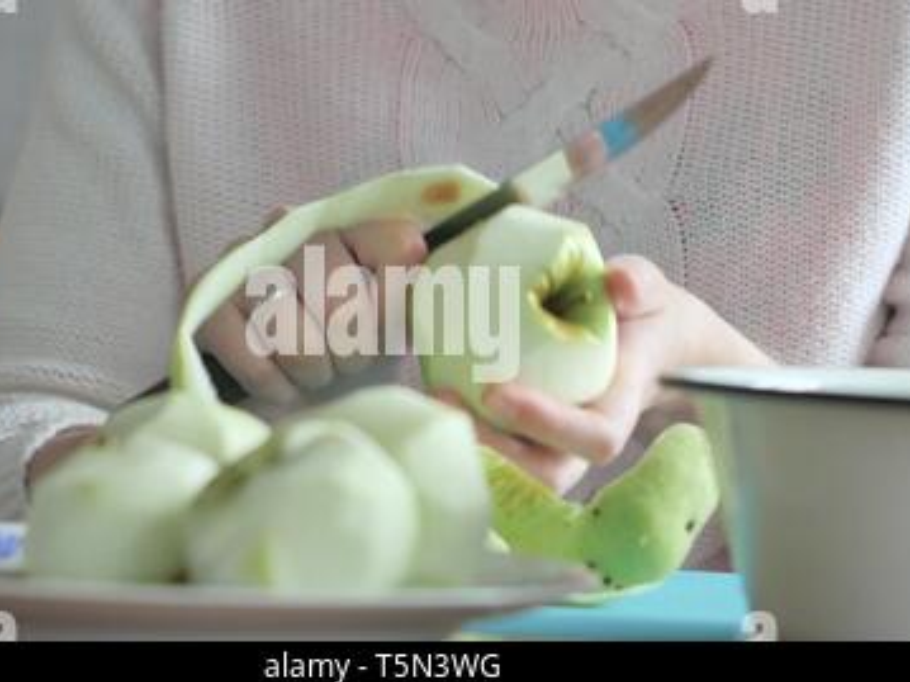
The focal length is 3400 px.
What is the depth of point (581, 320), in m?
1.213
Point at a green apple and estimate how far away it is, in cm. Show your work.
Location: (307, 515)
Endpoints: (188, 531), (416, 503)
Span in the image = √((416 − 188)² + (531 − 503)²) = 230 px
Actual span ≈ 6.3 cm
Depth = focal length × actual span ÷ span in the image = 3400 × 6.3 ÷ 230 = 93.1 cm
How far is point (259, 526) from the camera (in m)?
0.933
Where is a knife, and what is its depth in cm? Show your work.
Location: (536, 181)
Endpoints: (135, 399), (708, 69)
Span in the image = √((708 − 135)² + (399 − 69)²) = 661 px
Actual span ≈ 22.6 cm
Depth = focal length × actual span ÷ span in the image = 3400 × 22.6 ÷ 661 = 116.2 cm
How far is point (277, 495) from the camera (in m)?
0.926
